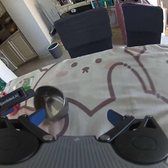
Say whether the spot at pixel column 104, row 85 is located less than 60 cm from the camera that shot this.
yep

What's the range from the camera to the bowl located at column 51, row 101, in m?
0.212 m, roughly.

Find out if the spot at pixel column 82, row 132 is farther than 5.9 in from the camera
yep

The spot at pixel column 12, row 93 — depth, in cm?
13.9 cm.

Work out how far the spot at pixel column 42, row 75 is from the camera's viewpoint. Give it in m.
The spot at pixel column 42, row 75 sits about 0.393 m away.

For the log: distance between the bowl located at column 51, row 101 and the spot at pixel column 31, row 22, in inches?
The distance is about 76.6 in.

